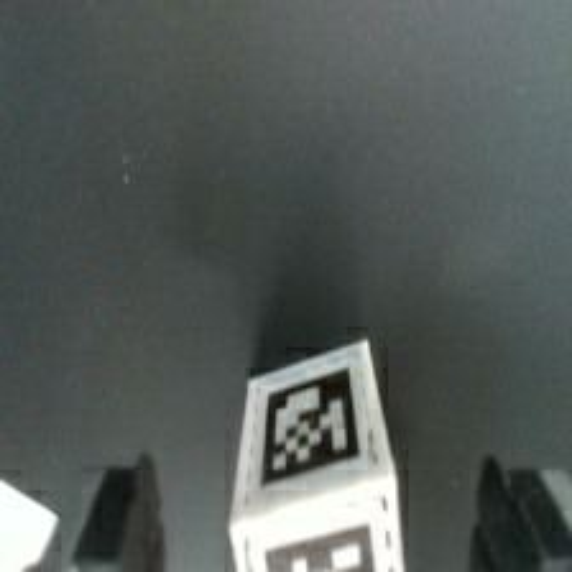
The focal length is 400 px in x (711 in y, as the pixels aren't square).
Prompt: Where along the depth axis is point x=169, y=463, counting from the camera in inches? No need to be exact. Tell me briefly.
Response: Estimated at 4 inches.

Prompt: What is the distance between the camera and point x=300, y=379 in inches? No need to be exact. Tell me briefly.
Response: Point x=300, y=379 sits about 4 inches away.

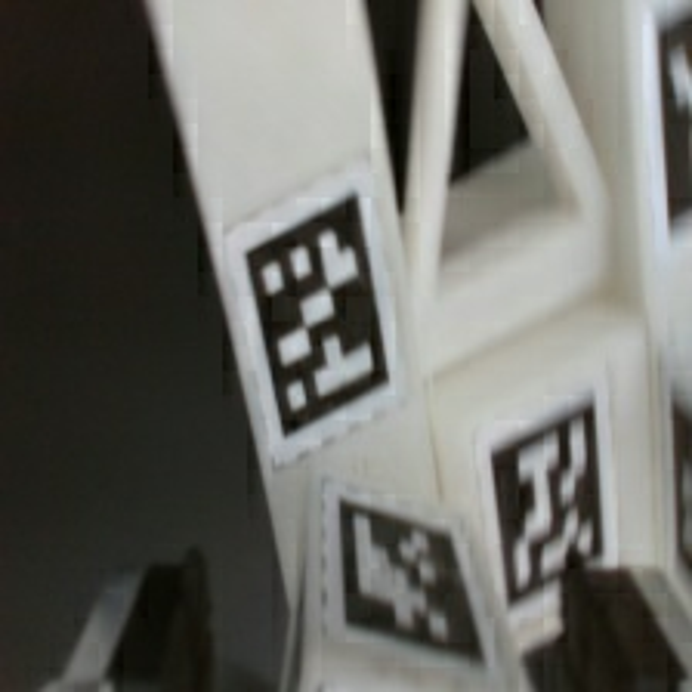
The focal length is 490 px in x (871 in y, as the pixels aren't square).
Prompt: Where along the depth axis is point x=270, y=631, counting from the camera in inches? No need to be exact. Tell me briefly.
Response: Estimated at 8 inches.

